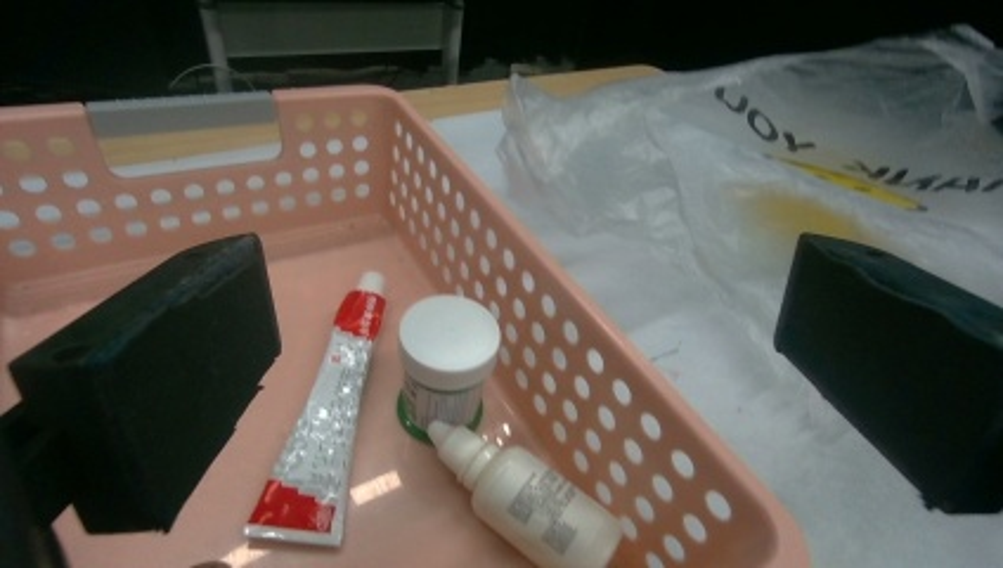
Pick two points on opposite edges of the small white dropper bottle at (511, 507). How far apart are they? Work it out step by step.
True size ≈ 3.0 cm
Opposite edges: (494, 531), (544, 465)
Size in the image = √((544 - 494)² + (531 - 465)²) = 83 px
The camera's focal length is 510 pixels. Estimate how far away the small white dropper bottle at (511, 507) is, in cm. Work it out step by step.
Distance from the camera = focal length · true size / size in the image = 510 · 3.0 / 83 = 18.4 cm
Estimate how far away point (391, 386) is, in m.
0.24
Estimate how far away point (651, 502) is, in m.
0.18
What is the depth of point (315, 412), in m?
0.21
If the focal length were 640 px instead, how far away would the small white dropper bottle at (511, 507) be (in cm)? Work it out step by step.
Distance from the camera = focal length · true size / size in the image = 640 · 3.0 / 83 = 23.1 cm
